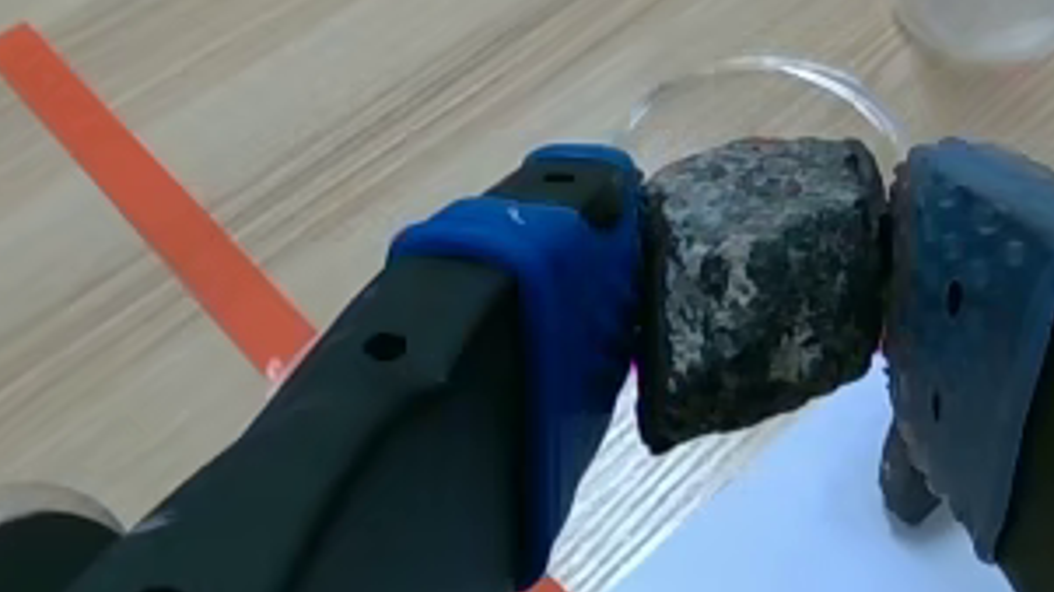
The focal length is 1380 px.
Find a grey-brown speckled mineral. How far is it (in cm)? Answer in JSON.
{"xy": [765, 229], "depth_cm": 13.6}
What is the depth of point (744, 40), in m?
0.467
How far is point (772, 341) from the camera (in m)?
0.141
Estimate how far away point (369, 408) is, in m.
0.095
